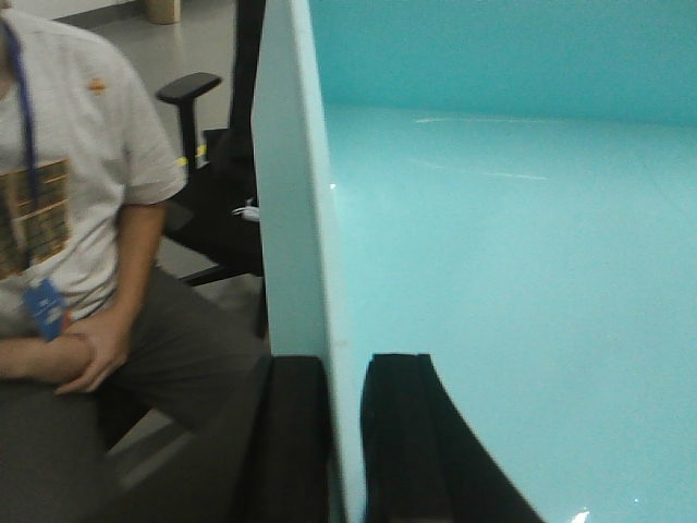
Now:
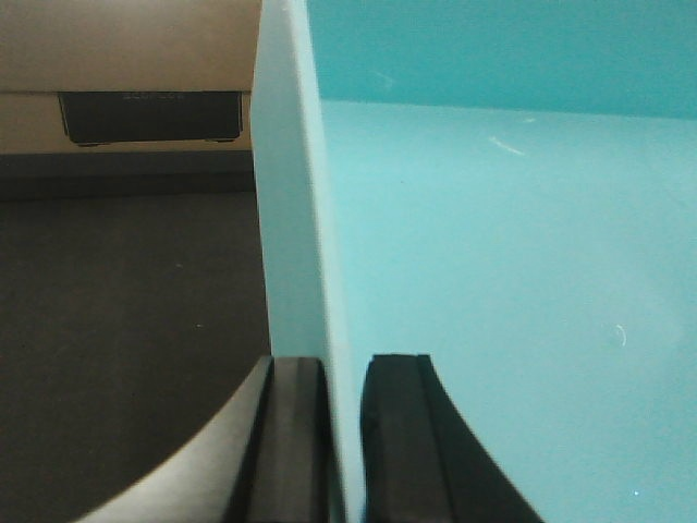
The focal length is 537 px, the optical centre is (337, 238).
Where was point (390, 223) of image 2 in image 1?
[406, 206]
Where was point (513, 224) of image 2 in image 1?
[523, 210]
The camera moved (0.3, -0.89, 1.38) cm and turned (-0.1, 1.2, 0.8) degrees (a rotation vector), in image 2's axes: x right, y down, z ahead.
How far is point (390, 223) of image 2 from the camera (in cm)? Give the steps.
Match in image 1: (406, 206)
Lens distortion: small
With the camera's turn undone = (406, 206) rotated by (0.1, -1.2, -0.8) degrees = (394, 204)
Disparity in y = 204 - 223 = -19 px
Pixels from centre = 204 - 238 = -34 px
Depth = (focal length * move down - pixels from centre * move ahead) / disparity = (537 * (-0.89) - (-34) * 1.38) / (-19) = (-477.93 - (-46.92)) / (-19) = -431.01 / (-19) = 22.7 cm
